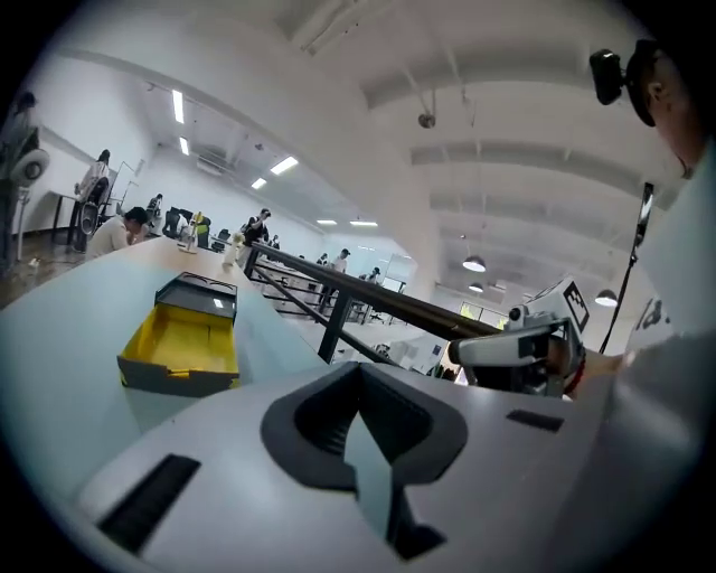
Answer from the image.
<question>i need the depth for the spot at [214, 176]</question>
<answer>378.8 cm.</answer>
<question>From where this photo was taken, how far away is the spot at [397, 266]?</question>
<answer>542.3 cm.</answer>
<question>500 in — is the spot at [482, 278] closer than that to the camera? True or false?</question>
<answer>True.</answer>
